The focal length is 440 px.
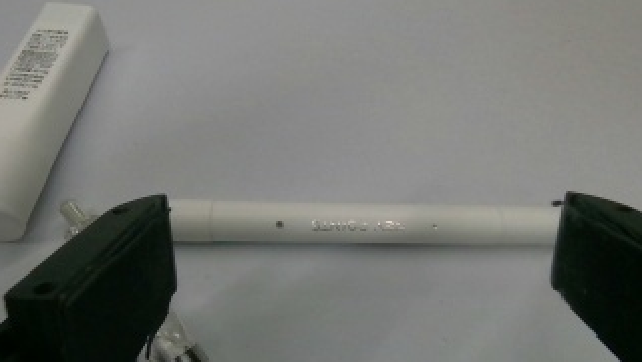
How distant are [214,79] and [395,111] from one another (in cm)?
7.3

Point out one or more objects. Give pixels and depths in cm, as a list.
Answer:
- printed label [33,63]: 14.2 cm
- slim white pen [365,224]: 13.9 cm

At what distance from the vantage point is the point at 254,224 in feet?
0.445

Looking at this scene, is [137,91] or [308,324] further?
[137,91]

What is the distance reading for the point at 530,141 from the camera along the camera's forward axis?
0.571 feet

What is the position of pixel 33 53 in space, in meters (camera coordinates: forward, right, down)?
(0.145, -0.096, -0.043)

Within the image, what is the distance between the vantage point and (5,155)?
0.122 meters

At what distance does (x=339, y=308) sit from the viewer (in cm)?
12.9

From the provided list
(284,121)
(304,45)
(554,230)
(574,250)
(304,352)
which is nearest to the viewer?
(574,250)

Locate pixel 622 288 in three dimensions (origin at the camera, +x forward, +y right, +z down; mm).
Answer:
(71, 49, 18)

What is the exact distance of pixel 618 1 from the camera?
23.9 centimetres

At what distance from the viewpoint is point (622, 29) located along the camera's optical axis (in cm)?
22.4

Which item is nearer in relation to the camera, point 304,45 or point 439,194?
point 439,194

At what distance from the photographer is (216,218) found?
0.135m

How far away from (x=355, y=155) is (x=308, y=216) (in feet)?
0.116

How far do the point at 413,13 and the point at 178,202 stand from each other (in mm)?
147

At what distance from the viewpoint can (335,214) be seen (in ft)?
0.452

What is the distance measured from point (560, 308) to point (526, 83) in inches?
4.02
